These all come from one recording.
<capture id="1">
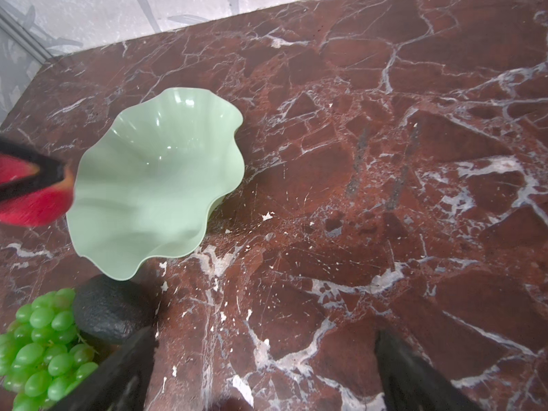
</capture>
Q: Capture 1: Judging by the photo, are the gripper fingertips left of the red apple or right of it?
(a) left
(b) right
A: b
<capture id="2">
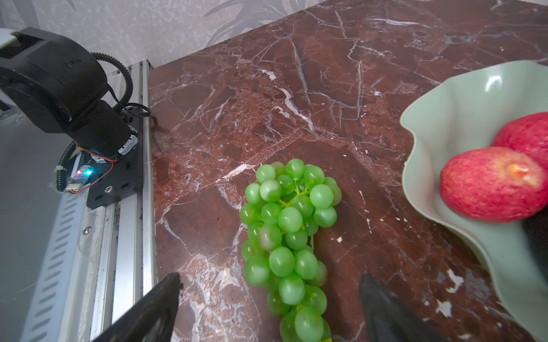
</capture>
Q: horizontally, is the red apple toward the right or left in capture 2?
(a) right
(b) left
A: a
